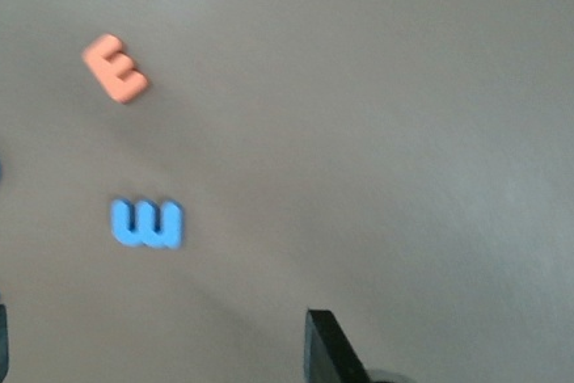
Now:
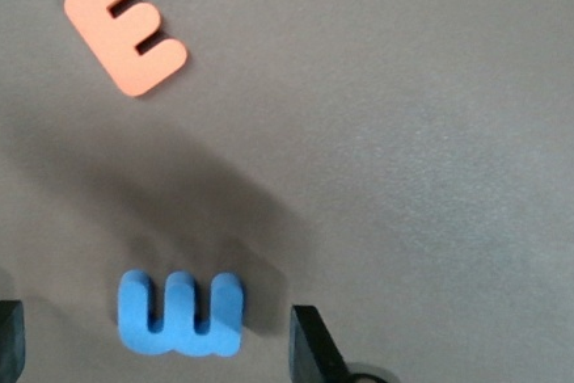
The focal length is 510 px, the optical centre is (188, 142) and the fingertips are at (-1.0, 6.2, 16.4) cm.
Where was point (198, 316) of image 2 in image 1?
[157, 224]
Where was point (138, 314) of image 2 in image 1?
[123, 222]
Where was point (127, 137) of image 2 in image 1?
[113, 122]
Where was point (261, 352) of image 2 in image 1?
[193, 247]
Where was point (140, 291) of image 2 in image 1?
[125, 209]
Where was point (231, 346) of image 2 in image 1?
[176, 242]
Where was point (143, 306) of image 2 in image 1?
[126, 218]
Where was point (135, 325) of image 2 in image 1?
[122, 228]
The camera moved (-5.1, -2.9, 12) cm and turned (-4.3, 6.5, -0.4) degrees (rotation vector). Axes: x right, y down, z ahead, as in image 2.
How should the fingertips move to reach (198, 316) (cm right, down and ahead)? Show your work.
In image 1: (157, 224)
Lens distortion: small
Corrected for the turn = (157, 224) rotated by (4.3, -6.5, 0.4) degrees = (98, 186)
Disparity in y = 186 − 316 = -130 px
Pixels from centre = 186 − 142 = 44 px
Depth = (focal length × move down − pixels from centre × move ahead) / disparity = (510 × (-2.9) − 44 × 12) / (-130) = (-1479 − 528) / (-130) = -2007 / (-130) = 15.4 cm
Right of the camera = (x − centre x) × depth / focal length = (198 − 188) × 15.4 / 510 = 0.3 cm
Down from the camera = (y − centre y) × depth / focal length = (316 − 142) × 15.4 / 510 = 5.3 cm
Offset = (right, down, depth) − fingertips = (0.3, 5.3, 15.4) − (-1.0, 6.2, 16.4) = (1.3, -0.9, -1.0) cm
Would closing now pinch that exact spot? yes
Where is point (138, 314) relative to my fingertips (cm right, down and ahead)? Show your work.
In image 1: (123, 222)
Lens distortion: small
Corrected for the turn = (123, 222) rotated by (4.3, -6.5, 0.4) degrees = (63, 184)
Disparity in y = 184 − 314 = -130 px
Pixels from centre = 184 − 142 = 42 px
Depth = (focal length × move down − pixels from centre × move ahead) / disparity = (510 × (-2.9) − 42 × 12) / (-130) = (-1479 − 504) / (-130) = -1983 / (-130) = 15.3 cm
Right of the camera = (x − centre x) × depth / focal length = (138 − 188) × 15.3 / 510 = -1.5 cm
Down from the camera = (y − centre y) × depth / focal length = (314 − 142) × 15.3 / 510 = 5.2 cm
Offset = (right, down, depth) − fingertips = (-1.5, 5.2, 15.3) − (-1.0, 6.2, 16.4) = (-0.5, -1.0, -1.1) cm
Would closing now pinch that exact spot? maybe
